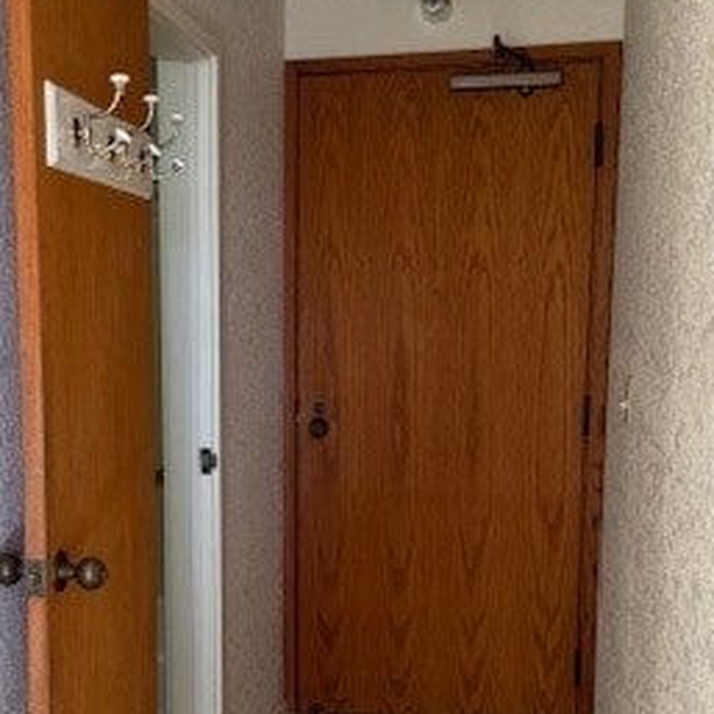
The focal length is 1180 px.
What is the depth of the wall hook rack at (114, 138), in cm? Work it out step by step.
Endpoints: (43, 138), (184, 139)
Real size ≈ 23.2 cm
Size in the image = sqrt((184 - 43)^2 + (139 - 138)^2) = 141 px
Depth = focal length * real size / size in the image = 1180 * 23.2 / 141 = 194.2 cm
